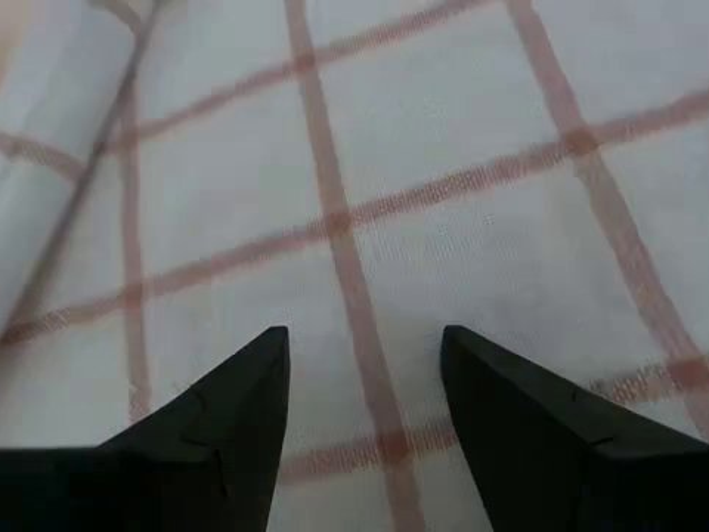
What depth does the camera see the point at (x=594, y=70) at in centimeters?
Depth: 13.1 centimetres.

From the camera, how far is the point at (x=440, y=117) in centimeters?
About 13.8 centimetres from the camera.

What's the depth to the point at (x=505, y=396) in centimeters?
7.8 centimetres or so.

